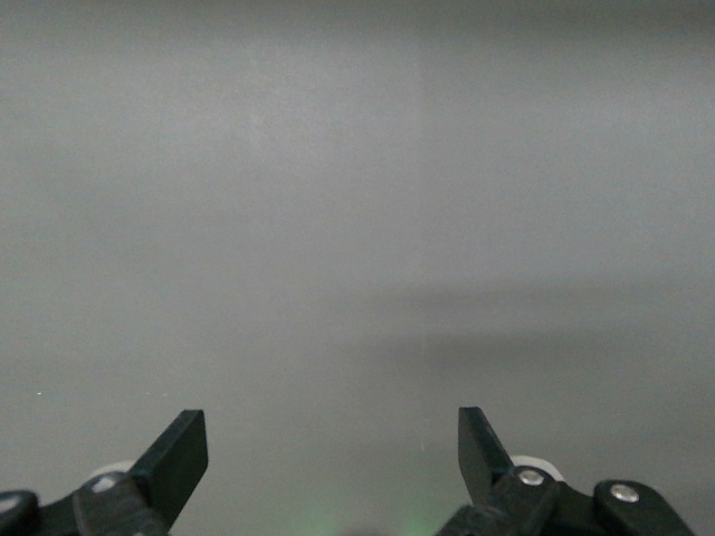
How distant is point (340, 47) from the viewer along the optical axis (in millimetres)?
536

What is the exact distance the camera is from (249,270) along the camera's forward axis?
23.30 inches

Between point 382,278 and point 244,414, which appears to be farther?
point 244,414

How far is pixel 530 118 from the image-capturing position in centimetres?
55.1

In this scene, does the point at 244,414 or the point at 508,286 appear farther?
the point at 244,414

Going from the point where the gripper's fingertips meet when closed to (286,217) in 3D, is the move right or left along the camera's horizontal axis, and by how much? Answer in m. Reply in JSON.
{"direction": "left", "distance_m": 0.089}

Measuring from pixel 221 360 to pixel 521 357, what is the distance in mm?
427

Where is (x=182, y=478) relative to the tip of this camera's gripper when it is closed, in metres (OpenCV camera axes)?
(-0.044, 0.001, -0.033)

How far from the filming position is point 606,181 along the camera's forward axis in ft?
1.86

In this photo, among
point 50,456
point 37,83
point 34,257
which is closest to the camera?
point 37,83

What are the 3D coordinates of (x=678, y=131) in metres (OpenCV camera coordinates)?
(0.409, -0.182, 0.552)

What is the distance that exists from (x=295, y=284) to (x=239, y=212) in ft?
0.40

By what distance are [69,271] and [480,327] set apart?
575mm

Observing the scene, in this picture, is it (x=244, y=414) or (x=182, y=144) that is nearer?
(x=182, y=144)

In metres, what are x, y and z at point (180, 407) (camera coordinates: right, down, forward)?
(-0.265, 0.197, 0.632)

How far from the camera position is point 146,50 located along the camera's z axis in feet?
1.76

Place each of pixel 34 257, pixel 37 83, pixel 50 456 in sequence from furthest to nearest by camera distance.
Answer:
pixel 50 456 → pixel 34 257 → pixel 37 83

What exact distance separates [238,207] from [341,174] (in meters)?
0.14

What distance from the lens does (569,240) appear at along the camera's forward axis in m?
0.58

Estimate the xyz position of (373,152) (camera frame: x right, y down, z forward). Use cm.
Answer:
(1.6, -15.6, 56.0)

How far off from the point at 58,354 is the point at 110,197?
24.4cm

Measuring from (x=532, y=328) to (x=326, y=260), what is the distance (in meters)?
0.30

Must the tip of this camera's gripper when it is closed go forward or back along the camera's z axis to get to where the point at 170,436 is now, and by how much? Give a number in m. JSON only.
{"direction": "back", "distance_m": 0.035}

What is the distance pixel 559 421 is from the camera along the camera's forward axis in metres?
0.63

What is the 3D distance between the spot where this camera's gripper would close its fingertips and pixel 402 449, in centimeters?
52.4

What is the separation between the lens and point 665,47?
53.3 centimetres

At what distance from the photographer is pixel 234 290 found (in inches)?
23.52
